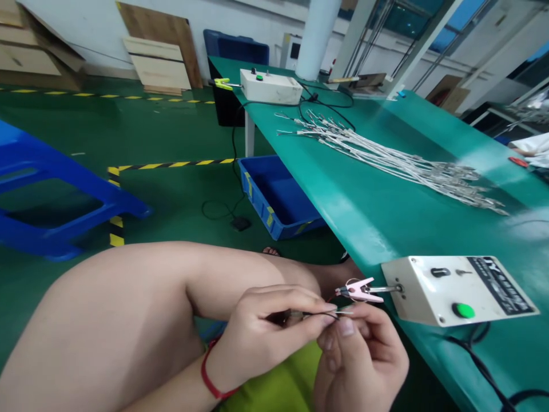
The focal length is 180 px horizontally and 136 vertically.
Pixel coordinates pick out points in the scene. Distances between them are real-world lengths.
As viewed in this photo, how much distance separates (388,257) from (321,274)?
157mm

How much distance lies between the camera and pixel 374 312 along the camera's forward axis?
164 millimetres

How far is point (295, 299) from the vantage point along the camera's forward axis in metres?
0.168

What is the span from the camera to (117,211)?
944mm

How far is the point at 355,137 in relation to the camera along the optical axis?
0.450 metres

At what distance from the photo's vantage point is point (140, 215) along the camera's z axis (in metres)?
1.049

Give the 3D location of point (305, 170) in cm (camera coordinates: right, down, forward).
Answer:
(6.7, -9.7, 36.8)

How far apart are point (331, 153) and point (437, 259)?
1.144 feet

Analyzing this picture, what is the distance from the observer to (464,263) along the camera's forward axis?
19.9cm

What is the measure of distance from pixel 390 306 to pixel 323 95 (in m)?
0.879

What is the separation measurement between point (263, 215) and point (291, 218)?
0.558 feet

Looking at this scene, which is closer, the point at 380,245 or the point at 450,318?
the point at 450,318

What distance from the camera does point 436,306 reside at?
16.2 cm

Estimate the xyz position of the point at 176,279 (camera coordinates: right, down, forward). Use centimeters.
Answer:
(-12.5, 12.8, 26.5)

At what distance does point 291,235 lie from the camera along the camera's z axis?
99.3 centimetres

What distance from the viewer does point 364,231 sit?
0.285 metres

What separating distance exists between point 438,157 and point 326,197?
1.011m

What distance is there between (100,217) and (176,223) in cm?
26.7

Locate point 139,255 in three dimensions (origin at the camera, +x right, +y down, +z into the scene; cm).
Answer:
(-17.5, 8.7, 27.7)
